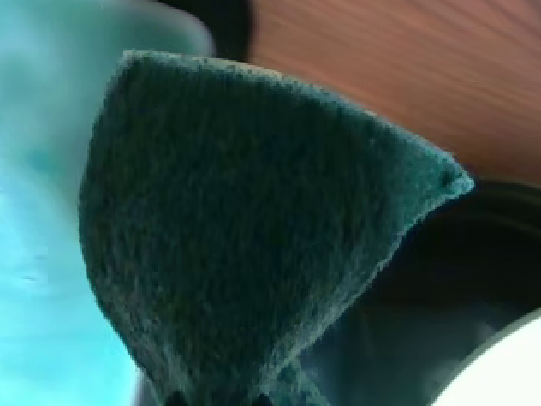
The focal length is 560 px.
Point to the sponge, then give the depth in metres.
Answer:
(238, 216), 0.086 metres

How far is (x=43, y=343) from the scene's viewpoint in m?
0.211

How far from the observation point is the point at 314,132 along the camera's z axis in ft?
0.298

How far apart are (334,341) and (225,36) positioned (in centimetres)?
15.0

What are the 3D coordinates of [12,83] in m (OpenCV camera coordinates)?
(-0.106, -0.049, 0.221)

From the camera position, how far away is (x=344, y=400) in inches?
10.21

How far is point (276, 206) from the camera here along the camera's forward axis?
0.286ft

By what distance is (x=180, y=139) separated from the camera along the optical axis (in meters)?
0.089

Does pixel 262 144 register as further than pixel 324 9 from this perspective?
No

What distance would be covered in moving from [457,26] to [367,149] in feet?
0.890

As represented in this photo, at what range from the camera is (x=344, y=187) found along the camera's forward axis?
91mm

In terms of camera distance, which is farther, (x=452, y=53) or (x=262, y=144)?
(x=452, y=53)

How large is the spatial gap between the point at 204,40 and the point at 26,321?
5.75 inches

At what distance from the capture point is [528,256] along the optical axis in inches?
12.53

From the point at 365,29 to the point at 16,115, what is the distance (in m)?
0.184

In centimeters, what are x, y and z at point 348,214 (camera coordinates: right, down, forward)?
(1.2, 0.2, 9.1)

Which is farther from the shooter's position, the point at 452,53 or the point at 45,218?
the point at 452,53

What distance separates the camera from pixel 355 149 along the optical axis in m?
0.092
